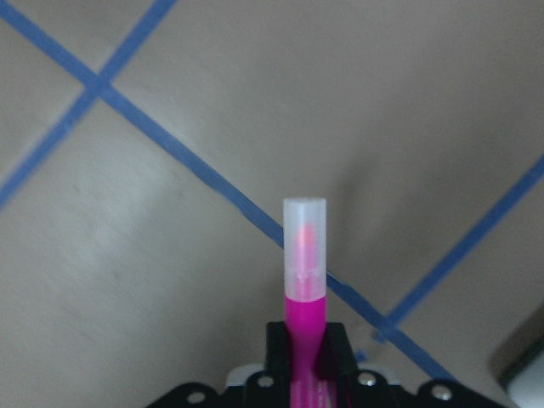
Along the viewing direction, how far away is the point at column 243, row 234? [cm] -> It's 24.2 centimetres away.
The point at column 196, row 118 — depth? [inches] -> 9.0 inches, roughly.
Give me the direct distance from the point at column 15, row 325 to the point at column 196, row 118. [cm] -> Straight line: 17.3 centimetres.
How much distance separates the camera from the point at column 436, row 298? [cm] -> It's 25.3 centimetres away.
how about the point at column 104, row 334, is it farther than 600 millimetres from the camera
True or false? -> false
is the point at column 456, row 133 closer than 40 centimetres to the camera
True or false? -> true
